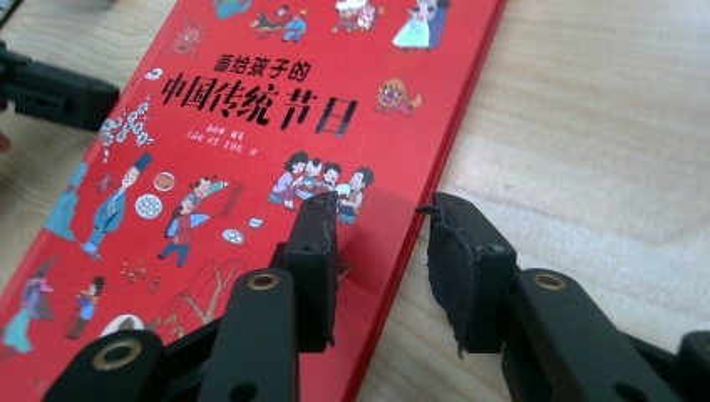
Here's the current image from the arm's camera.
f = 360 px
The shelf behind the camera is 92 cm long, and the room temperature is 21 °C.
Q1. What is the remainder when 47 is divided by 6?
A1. five

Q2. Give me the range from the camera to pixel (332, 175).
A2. 108 mm

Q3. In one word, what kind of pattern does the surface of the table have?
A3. woodgrain

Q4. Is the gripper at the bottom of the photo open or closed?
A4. open

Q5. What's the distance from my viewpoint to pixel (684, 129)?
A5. 96 mm

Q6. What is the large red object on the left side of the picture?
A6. a hardcover book

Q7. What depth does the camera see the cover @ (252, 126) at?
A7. 144 mm

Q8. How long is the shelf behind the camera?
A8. The shelf is 92 cm long.

